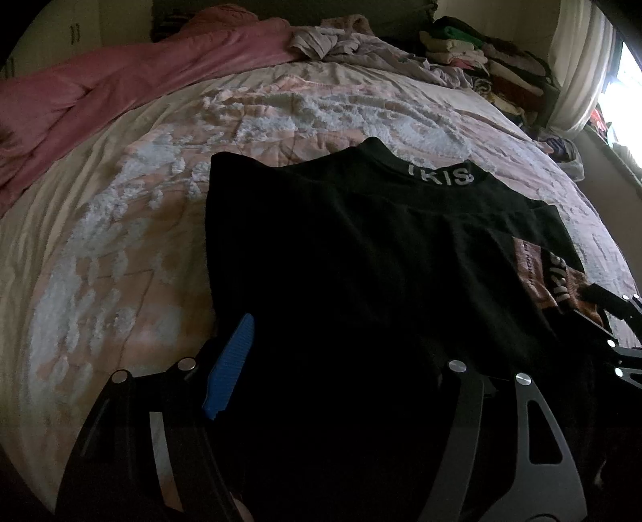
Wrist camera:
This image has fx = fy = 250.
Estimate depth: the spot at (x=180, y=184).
about 7.1 in
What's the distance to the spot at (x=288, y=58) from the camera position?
about 24.2 in
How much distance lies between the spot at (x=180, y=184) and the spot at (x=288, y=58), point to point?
about 28.8 in
